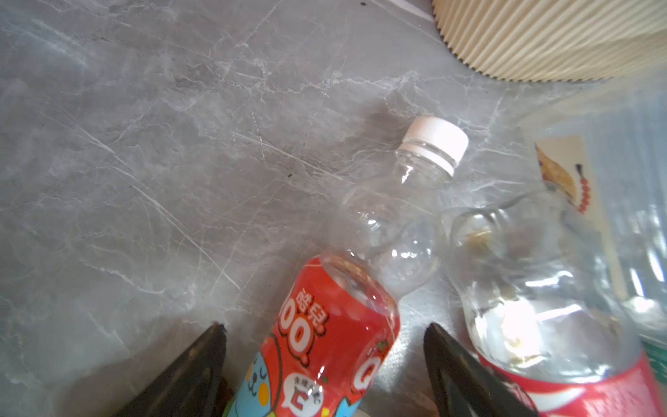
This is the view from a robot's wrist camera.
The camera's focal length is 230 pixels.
The camera is separated from pixel 390,372 by 16 centimetres.
The distance separating pixel 372,144 and pixel 307,71 is roughly 7 centimetres.
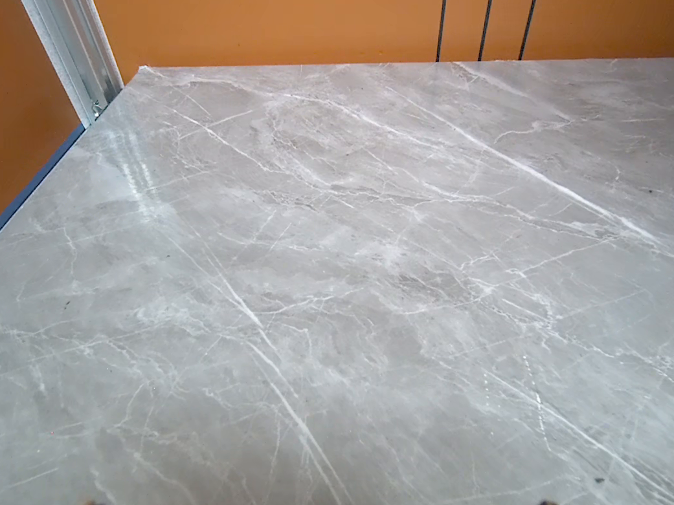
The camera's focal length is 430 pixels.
The camera is separated from pixel 107,400 by 19 centimetres.
The distance separating pixel 50,132 and pixel 594,317 is roughly 46 centimetres.
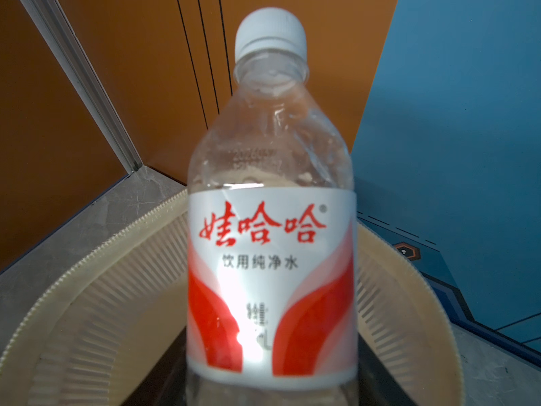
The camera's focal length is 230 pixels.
The camera is separated from pixel 174,187 by 63 centimetres.
The distance separating pixel 190,370 and pixel 431,338 is roughly 16 centimetres.
